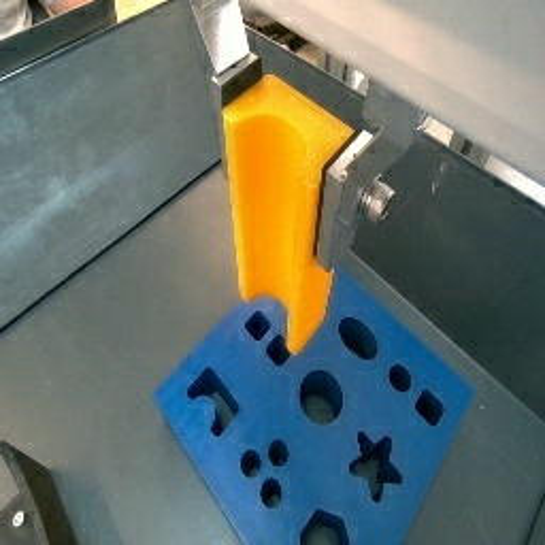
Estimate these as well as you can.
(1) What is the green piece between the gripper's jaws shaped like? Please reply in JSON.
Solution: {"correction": "The piece between the jaws is yellow-orange, not green.", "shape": "a tall block with a rounded groove running down its length"}
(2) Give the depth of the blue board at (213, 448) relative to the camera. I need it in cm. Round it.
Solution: Approx. 31 cm.
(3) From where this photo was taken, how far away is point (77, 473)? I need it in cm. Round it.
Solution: Approx. 35 cm.
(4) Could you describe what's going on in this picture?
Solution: A metal gripper is holding a tall piece with a curved groove above a flat panel full of cut-out shapes. It looks like a shape-fitting task, set inside a grey, walled work area.
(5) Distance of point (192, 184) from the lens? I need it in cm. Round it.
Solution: Approx. 56 cm.
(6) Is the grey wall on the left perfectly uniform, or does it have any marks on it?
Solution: It isn't uniform; it has faint, pale smudges and streaks across its dark grey surface.
